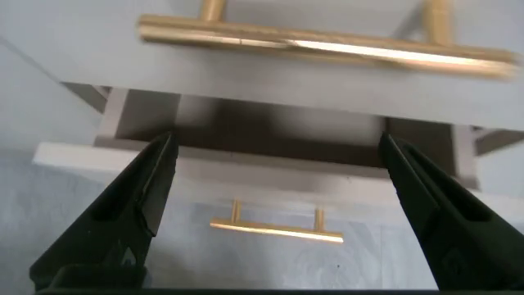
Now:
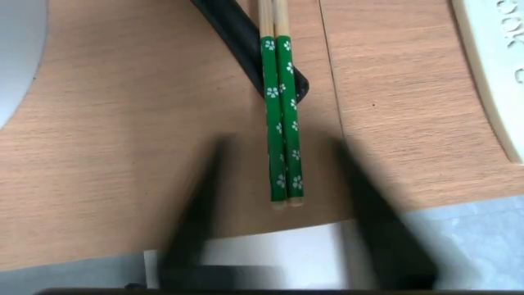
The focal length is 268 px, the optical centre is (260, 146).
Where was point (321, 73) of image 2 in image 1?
out of view
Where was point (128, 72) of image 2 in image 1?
out of view
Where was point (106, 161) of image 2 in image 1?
out of view
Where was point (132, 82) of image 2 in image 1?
out of view
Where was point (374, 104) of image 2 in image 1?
out of view
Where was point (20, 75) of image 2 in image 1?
out of view
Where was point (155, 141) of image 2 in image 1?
out of view
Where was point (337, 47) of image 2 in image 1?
out of view
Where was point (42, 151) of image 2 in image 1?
out of view
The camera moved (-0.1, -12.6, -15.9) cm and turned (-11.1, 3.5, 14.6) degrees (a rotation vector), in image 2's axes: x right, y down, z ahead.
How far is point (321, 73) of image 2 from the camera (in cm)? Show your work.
Same point in image 1: out of view, so can't triangulate
Estimated depth ≈ 14.5 cm
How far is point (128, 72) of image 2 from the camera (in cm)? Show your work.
Same point in image 1: out of view, so can't triangulate
Estimated depth ≈ 14.8 cm
